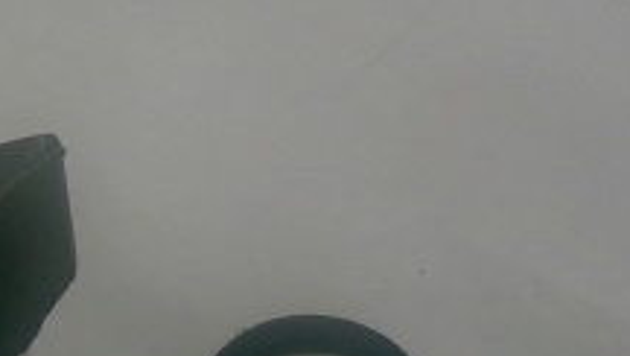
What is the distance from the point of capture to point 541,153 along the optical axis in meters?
0.191

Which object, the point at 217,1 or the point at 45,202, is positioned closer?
the point at 45,202

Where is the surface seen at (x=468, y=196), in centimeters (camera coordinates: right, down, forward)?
(4.2, 0.5, 17.5)

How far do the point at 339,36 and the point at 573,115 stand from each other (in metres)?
0.085

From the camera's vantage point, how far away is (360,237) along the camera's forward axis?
0.162 metres

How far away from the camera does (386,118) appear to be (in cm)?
19.7

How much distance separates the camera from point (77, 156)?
174 mm

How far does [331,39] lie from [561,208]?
0.327 ft

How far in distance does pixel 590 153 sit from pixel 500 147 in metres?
0.029

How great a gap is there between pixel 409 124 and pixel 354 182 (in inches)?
1.28

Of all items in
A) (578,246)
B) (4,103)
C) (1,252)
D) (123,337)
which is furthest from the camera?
(4,103)

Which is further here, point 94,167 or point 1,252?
point 94,167

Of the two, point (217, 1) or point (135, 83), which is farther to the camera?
point (217, 1)

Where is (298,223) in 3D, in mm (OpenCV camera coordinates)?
(-4, 11, 164)

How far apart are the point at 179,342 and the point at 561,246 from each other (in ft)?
0.324

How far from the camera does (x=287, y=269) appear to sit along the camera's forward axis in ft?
0.503

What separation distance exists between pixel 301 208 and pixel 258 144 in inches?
1.07

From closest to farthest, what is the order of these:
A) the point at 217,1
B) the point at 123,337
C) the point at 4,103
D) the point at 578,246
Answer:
the point at 123,337 → the point at 578,246 → the point at 4,103 → the point at 217,1

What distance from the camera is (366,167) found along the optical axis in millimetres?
180

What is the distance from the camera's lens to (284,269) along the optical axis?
15.3 centimetres

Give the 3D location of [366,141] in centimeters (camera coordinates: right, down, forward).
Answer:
(1.5, -1.1, 18.8)

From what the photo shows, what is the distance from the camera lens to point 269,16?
9.24 inches

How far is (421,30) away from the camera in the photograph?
9.27 inches
